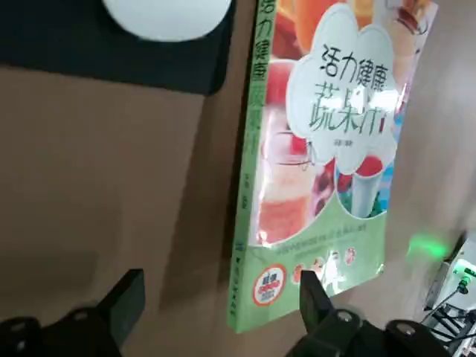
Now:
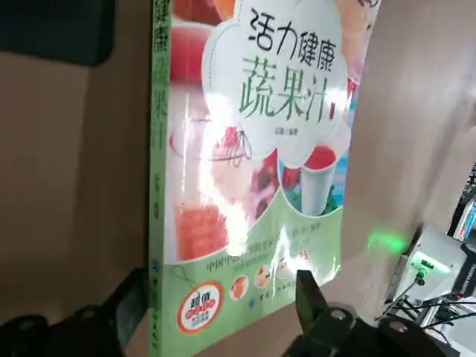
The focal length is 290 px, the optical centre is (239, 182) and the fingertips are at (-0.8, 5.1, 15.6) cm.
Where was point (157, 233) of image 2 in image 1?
[243, 220]
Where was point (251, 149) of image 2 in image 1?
[315, 156]
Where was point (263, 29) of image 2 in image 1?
[331, 60]
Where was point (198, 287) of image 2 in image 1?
[268, 268]
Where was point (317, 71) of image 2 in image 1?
[371, 91]
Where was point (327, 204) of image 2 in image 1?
[373, 208]
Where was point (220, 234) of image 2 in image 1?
[288, 226]
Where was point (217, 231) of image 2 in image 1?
[286, 223]
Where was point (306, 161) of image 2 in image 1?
[357, 169]
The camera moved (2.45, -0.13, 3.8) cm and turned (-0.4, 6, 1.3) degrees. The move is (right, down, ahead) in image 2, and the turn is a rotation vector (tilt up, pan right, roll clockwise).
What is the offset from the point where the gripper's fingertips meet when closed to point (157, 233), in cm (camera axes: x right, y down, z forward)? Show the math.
Match in image 1: (243, 220)
Lens distortion: small
Corrected for the turn = (243, 220) rotated by (0.4, -6, -1.3) degrees = (213, 218)
Disparity in x = 213 - 157 = 56 px
Pixels from centre = 213 - 239 = -26 px
Depth = (focal length × move right - pixels from centre × move ahead) / disparity = (290 × 2.45 - (-26) × 3.8) / 56 = (710.5 - (-98.8)) / 56 = 809.3 / 56 = 14.5 cm
Right of the camera = (x - centre x) × depth / focal length = (157 - 239) × 14.5 / 290 = -4.1 cm
Down from the camera = (y - centre y) × depth / focal length = (233 - 182) × 14.5 / 290 = 2.5 cm
Offset = (right, down, depth) - fingertips = (-4.1, 2.5, 14.5) - (-0.8, 5.1, 15.6) = (-3.3, -2.6, -1.1) cm
Between the fingers? no
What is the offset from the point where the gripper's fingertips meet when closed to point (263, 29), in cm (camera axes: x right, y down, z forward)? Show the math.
Match in image 1: (331, 60)
Lens distortion: small
Corrected for the turn = (331, 60) rotated by (0.4, -6, -1.3) degrees = (296, 59)
Disparity in x = 296 - 263 = 33 px
Pixels from centre = 296 - 239 = 57 px
Depth = (focal length × move right - pixels from centre × move ahead) / disparity = (290 × 2.45 - 57 × 3.8) / 33 = (710.5 - 216.6) / 33 = 493.9 / 33 = 15.0 cm
Right of the camera ≈ 1.3 cm
Down from the camera ≈ -8.1 cm
Offset = (right, down, depth) - fingertips = (1.3, -8.1, 15.0) - (-0.8, 5.1, 15.6) = (2.1, -13.2, -0.6) cm
Between the fingers? no
